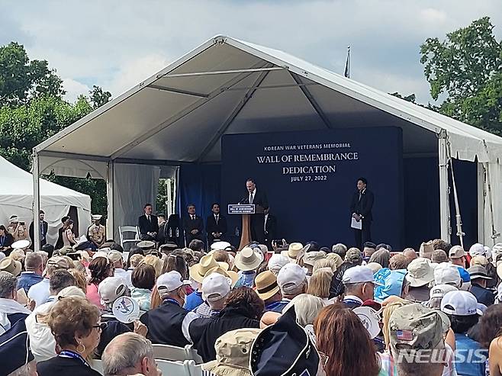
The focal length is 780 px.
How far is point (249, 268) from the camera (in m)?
6.906
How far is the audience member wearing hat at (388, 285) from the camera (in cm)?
567.6
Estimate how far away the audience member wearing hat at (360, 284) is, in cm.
471.9
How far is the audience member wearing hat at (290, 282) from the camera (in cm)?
489.5
